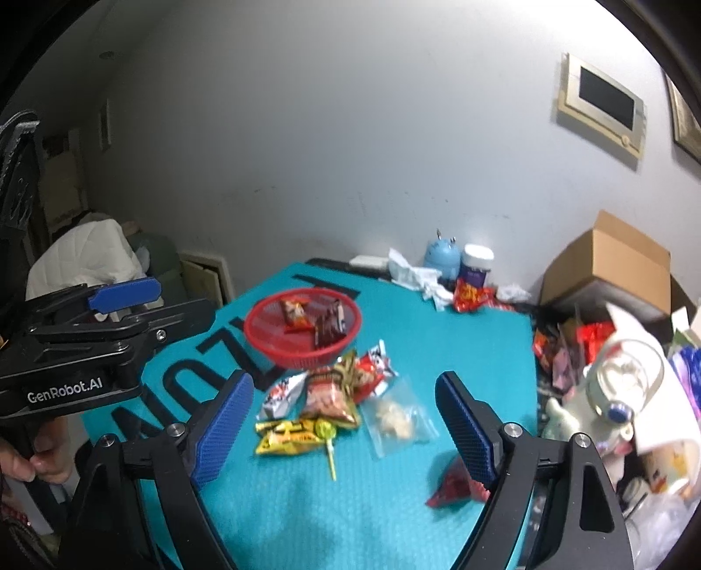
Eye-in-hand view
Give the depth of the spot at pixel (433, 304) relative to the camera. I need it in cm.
52.1cm.
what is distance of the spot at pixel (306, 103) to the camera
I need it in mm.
552mm.
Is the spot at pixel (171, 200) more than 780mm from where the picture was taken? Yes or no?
Yes.
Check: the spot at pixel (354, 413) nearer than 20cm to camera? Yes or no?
No.
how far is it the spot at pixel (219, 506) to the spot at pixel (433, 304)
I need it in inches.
19.4in.
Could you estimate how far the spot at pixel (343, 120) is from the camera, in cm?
54.2cm.
